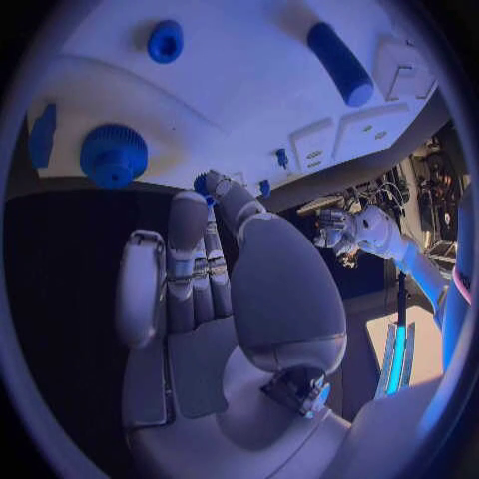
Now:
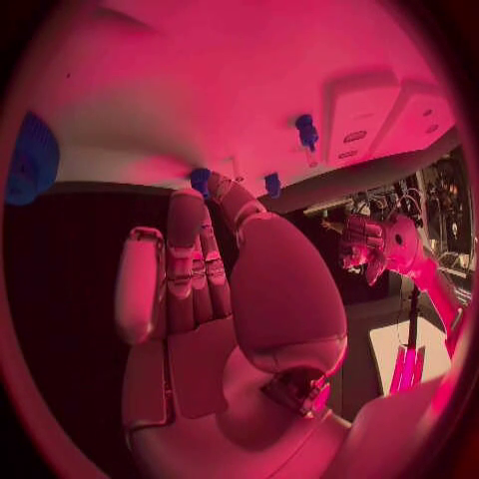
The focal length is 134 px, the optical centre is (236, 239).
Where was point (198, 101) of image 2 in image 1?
[227, 149]
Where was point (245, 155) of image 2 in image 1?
[247, 171]
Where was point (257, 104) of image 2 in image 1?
[255, 148]
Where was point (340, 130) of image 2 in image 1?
[303, 153]
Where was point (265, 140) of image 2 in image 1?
[259, 162]
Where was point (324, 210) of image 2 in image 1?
[317, 208]
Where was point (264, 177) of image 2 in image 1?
[259, 182]
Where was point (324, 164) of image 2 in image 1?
[299, 172]
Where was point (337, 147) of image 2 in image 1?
[304, 161]
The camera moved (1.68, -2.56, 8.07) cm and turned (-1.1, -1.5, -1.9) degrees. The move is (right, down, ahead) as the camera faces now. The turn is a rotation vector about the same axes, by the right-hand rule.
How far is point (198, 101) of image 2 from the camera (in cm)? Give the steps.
Match in image 1: (227, 149)
Lens distortion: too large to triangulate
Depth ≈ 5.4 cm
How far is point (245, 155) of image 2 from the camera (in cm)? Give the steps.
Match in image 1: (247, 171)
Lens distortion: too large to triangulate
Depth ≈ 11.6 cm
